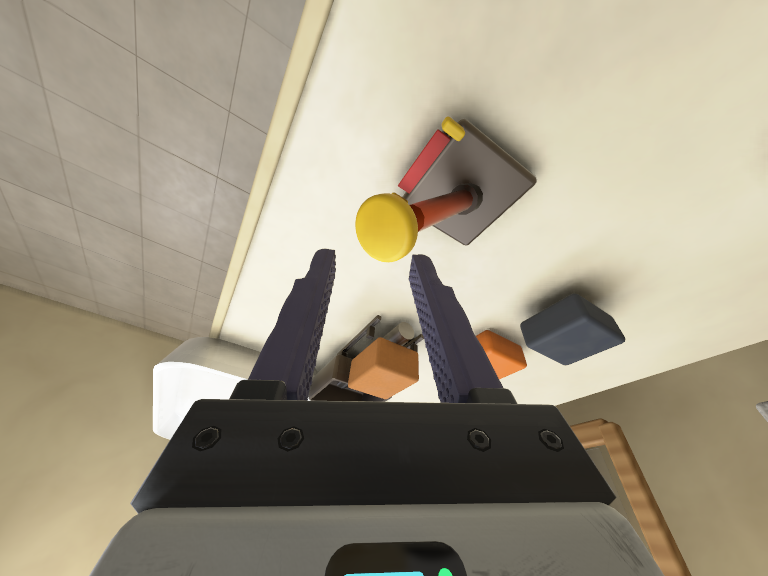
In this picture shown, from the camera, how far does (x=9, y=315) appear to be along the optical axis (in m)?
1.96

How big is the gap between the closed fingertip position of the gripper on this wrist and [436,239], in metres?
0.24

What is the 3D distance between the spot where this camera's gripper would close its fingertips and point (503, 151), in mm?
212

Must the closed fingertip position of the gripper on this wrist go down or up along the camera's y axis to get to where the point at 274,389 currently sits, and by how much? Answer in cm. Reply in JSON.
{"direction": "down", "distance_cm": 4.0}

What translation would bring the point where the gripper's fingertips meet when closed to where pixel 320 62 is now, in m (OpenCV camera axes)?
(-0.052, -0.192, 0.089)

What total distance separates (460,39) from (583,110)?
0.446ft

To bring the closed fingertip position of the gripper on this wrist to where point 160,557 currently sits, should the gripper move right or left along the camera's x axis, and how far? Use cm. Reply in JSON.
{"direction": "left", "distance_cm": 2.3}

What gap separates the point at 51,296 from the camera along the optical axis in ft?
6.88

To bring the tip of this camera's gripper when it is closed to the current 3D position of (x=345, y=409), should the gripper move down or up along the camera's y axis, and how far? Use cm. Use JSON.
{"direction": "down", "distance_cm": 4.0}

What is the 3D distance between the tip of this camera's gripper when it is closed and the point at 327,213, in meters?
0.23

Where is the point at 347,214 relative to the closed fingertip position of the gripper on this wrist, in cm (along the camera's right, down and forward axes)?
(-4.2, -8.3, 20.3)

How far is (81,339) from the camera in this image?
2.09m

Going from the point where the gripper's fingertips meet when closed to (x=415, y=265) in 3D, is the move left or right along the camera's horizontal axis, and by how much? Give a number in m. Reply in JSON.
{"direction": "right", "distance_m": 0.024}

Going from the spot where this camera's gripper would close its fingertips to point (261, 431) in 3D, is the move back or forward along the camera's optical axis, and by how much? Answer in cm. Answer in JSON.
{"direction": "back", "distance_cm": 11.4}

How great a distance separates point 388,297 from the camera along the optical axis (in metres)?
0.48

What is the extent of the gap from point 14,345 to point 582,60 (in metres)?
3.19

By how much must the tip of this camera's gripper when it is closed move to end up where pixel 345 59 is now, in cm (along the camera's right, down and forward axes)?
(-2.8, -19.2, 8.6)

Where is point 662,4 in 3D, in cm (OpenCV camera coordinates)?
(21.4, -21.8, 21.6)

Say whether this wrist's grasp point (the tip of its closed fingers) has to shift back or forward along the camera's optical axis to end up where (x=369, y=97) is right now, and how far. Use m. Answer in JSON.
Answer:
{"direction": "forward", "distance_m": 0.106}

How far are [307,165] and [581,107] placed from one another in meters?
0.28
